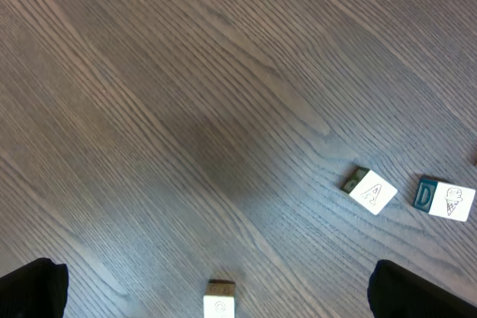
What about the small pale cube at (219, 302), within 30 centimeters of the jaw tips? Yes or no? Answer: Yes.
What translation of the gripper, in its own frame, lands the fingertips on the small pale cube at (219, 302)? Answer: 1.4 centimeters to the right, 17.9 centimeters down and 14.2 centimeters forward.
